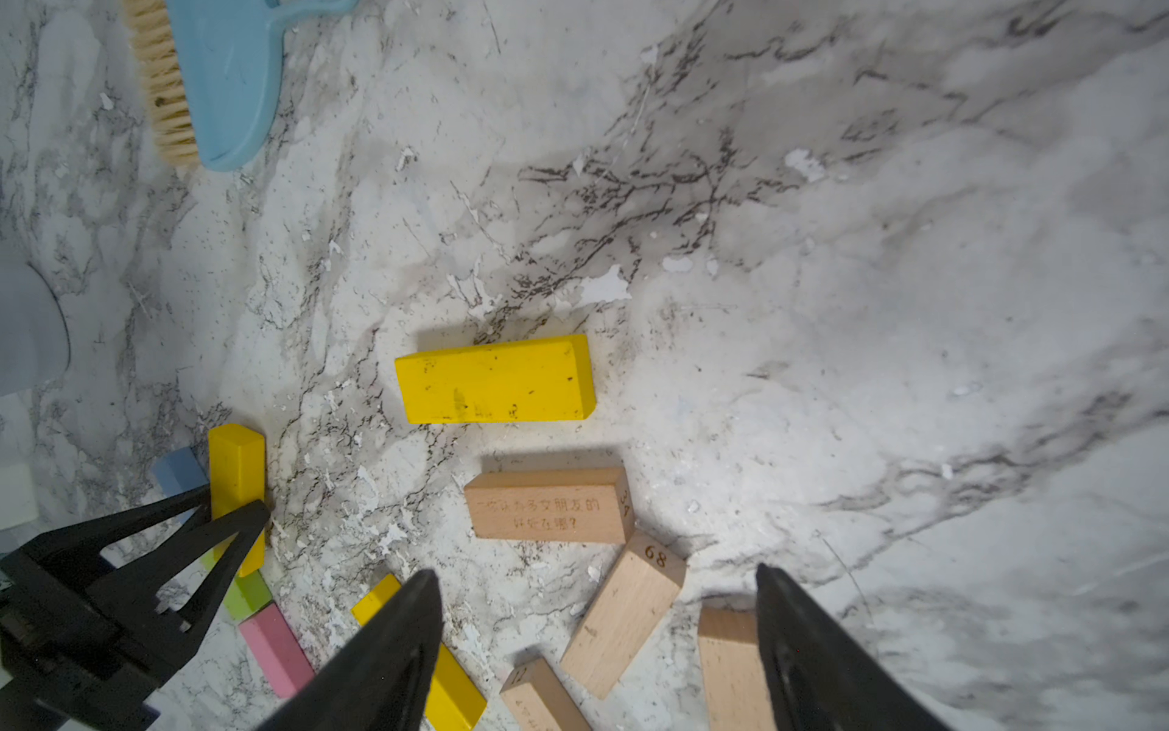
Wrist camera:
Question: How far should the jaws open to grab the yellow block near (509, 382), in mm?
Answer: 31 millimetres

